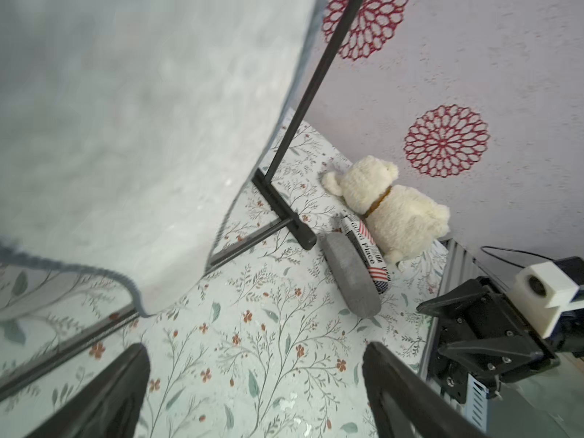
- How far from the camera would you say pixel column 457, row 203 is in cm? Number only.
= 74.1
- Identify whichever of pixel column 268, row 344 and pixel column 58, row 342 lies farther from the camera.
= pixel column 268, row 344
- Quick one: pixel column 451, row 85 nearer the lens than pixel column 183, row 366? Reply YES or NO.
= NO
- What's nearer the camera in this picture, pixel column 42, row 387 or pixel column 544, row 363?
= pixel column 42, row 387
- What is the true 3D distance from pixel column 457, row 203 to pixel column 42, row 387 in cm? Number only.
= 90.7
